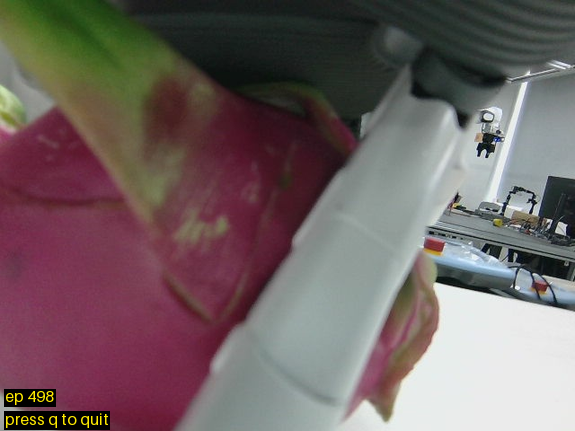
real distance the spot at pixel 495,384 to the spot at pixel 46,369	10.7 in
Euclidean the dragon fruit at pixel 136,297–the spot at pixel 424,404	7.8 in
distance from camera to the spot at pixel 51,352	3.1 in
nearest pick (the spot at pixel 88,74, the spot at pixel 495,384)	the spot at pixel 88,74
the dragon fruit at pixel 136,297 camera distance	3.1 in
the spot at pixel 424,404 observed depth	8.8 in
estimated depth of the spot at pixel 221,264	3.0 in
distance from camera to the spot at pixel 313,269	2.6 in
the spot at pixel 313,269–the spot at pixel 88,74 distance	1.9 in
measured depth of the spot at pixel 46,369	3.2 in
